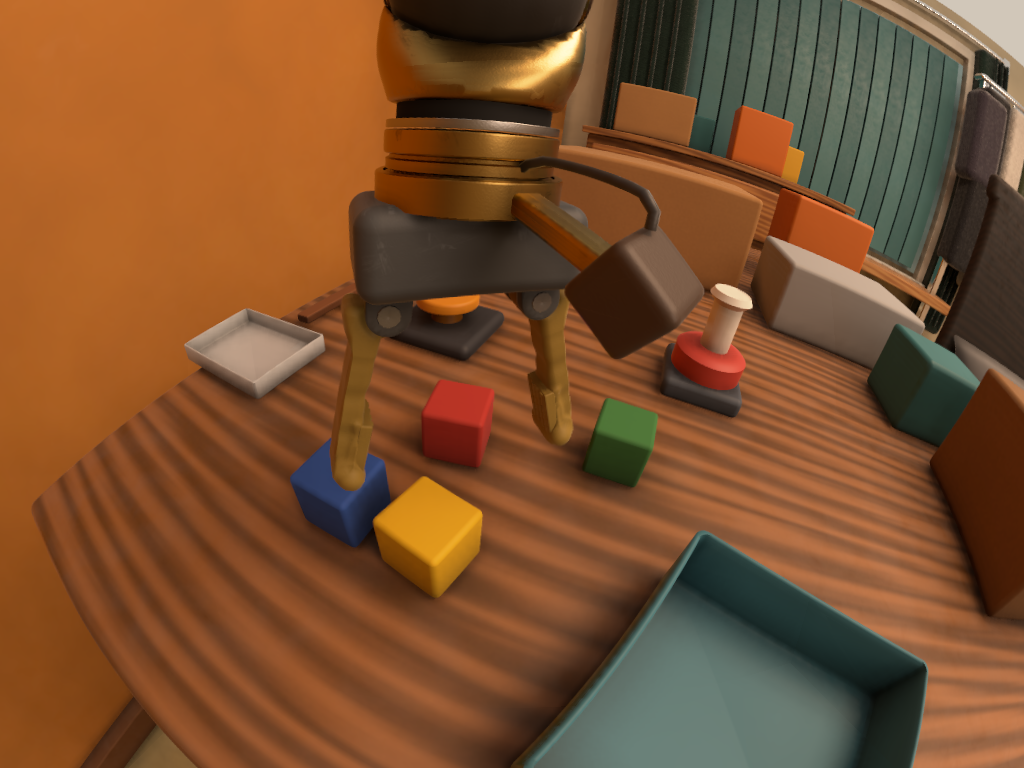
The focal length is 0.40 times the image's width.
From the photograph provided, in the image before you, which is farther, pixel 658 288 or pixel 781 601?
pixel 781 601

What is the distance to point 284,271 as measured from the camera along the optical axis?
0.740 metres

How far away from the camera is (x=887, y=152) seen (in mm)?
1333

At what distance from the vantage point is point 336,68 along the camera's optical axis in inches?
24.56

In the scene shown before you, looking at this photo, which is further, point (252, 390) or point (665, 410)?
point (665, 410)

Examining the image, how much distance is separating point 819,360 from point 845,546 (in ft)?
1.443

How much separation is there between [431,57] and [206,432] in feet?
1.245

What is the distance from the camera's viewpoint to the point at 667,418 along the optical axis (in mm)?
417

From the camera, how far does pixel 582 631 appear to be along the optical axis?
22.8 centimetres

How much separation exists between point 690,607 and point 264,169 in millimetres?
874

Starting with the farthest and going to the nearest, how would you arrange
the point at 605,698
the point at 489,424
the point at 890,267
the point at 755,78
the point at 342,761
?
1. the point at 890,267
2. the point at 755,78
3. the point at 489,424
4. the point at 605,698
5. the point at 342,761

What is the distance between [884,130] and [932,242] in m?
0.727

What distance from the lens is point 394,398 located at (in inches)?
15.60

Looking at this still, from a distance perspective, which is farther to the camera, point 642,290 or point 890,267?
point 890,267

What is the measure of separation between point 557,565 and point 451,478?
110 millimetres

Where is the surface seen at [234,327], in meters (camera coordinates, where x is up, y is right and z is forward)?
(0.076, -0.373, 0.464)

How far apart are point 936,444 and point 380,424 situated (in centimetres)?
82.4

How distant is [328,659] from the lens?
0.191 m

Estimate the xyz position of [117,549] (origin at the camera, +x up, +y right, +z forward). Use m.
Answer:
(-0.131, -0.312, 0.199)

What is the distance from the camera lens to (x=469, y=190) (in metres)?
0.112

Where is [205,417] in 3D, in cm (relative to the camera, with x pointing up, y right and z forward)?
(-3.4, -30.8, 33.4)

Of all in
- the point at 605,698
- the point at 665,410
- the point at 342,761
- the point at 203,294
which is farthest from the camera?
the point at 203,294

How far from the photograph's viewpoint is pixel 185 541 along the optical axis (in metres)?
0.227
